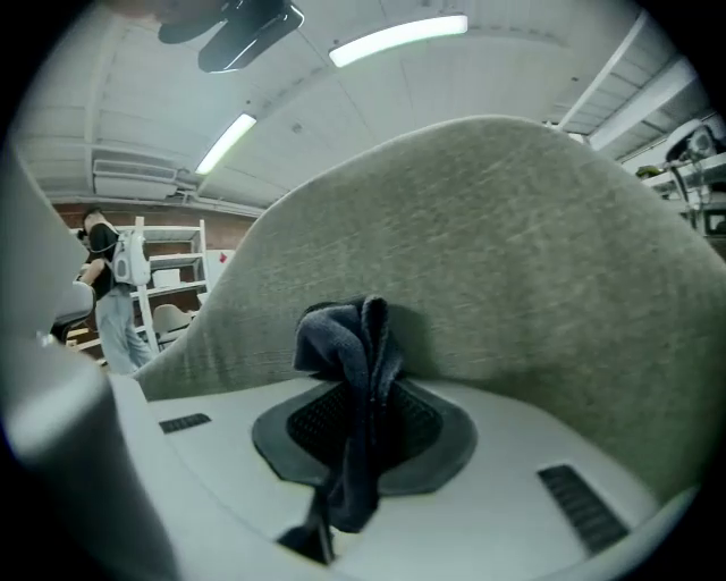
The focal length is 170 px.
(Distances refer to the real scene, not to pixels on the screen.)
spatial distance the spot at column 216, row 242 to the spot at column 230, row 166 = 1.51 m
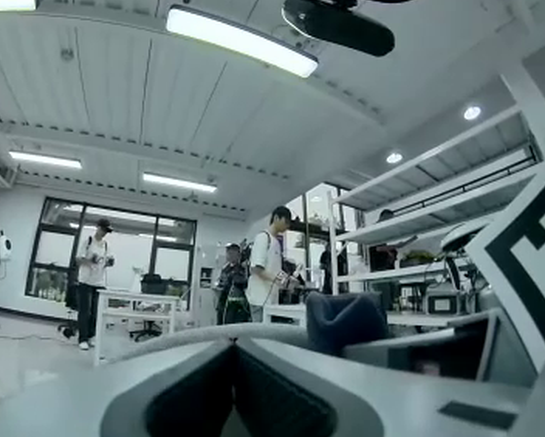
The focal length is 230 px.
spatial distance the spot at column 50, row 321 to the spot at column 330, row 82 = 5.80 m
